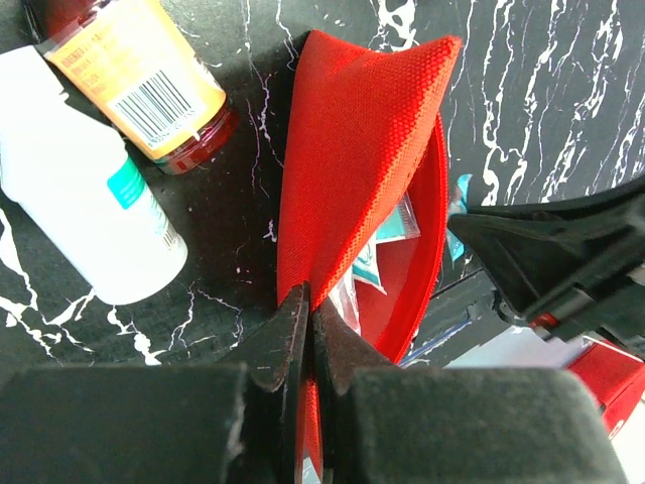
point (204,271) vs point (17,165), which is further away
point (204,271)
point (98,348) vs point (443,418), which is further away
point (98,348)
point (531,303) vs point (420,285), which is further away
point (531,303)
